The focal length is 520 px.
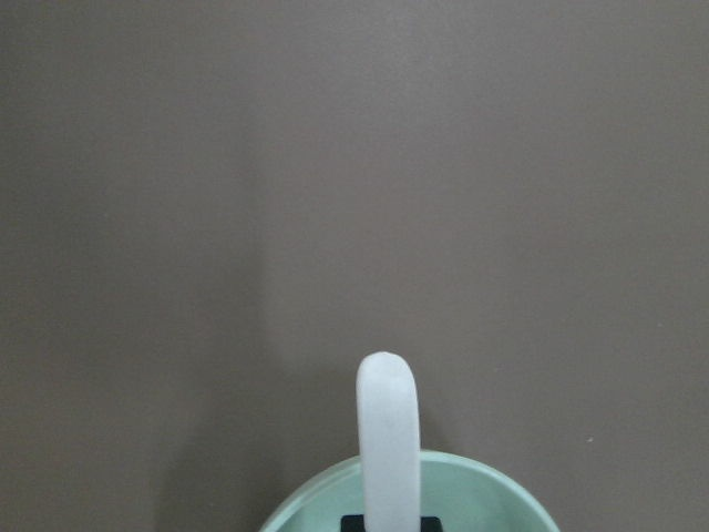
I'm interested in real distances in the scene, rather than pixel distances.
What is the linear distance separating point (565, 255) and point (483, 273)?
1.78 inches

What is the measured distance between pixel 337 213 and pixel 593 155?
0.137 meters

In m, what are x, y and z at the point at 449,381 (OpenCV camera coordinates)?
(0.045, 0.053, 0.244)

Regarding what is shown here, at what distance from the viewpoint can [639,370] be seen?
264 mm

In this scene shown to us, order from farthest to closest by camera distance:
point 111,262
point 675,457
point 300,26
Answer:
point 675,457
point 300,26
point 111,262

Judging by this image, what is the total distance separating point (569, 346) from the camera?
0.257 meters

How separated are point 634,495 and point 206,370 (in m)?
0.220

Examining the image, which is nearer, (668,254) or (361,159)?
(361,159)

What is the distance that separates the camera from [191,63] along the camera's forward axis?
0.756 feet

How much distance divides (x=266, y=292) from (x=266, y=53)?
0.109 m

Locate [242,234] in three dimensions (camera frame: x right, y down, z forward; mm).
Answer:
(-51, -15, 230)

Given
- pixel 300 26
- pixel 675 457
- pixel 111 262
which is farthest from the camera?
pixel 675 457

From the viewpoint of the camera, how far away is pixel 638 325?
26.5cm

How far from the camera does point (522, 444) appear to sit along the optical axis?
249mm

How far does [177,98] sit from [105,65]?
33mm

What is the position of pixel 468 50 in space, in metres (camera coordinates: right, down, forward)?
(0.056, -0.108, 0.255)

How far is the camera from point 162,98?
0.746ft

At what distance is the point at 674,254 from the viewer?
0.890 feet

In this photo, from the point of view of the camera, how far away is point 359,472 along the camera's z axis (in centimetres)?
19.8

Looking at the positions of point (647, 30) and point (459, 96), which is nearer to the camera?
point (459, 96)

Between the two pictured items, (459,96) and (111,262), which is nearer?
(111,262)

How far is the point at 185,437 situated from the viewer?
0.726 ft

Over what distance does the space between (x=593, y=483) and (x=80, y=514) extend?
236 mm
